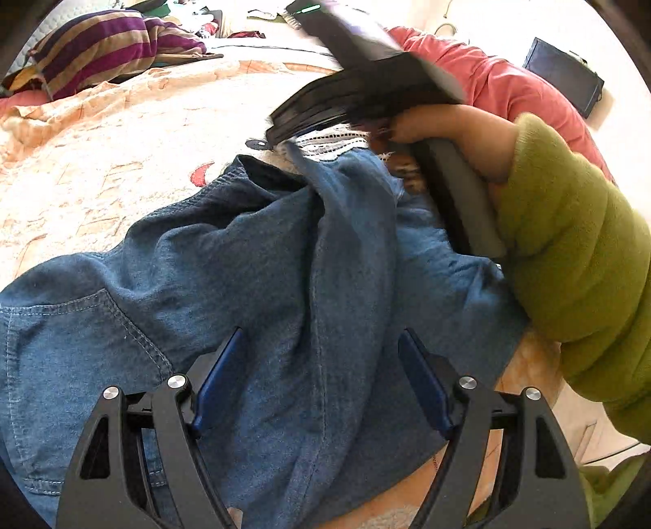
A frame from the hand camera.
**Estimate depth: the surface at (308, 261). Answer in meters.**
0.128 meters.

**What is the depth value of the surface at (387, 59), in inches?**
3.5 inches.

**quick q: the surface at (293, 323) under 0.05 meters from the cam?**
No.

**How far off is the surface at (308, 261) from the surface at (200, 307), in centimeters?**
5.9 centimeters.

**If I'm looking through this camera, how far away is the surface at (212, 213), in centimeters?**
12.9 centimeters.

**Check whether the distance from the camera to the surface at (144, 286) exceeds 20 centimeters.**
No.

